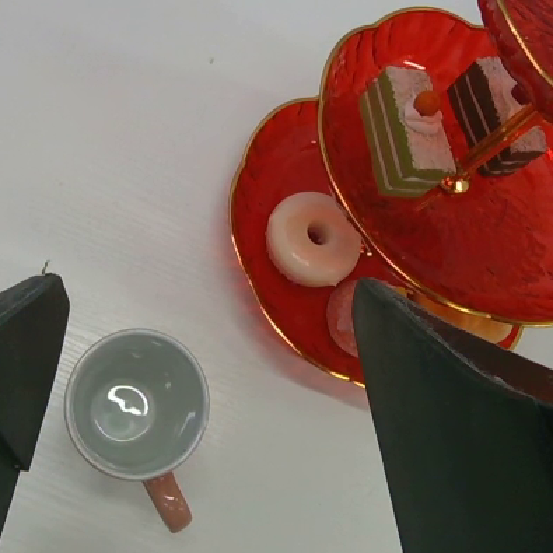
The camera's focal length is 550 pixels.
Q: If this photo were turned upside down, which would then appear lower in it: the green layered cake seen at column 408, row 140 or the pale doughnut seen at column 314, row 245?
A. the green layered cake
B. the pale doughnut
A: A.
Q: Ignoring the half of the frame that the green layered cake is missing from, which half remains to look at, left or right?
A. right
B. left
A: A.
Q: To tow the green layered cake further from the centre of the photo, which side of it should the rope be tied to, left or right?
A. left
B. right
A: B.
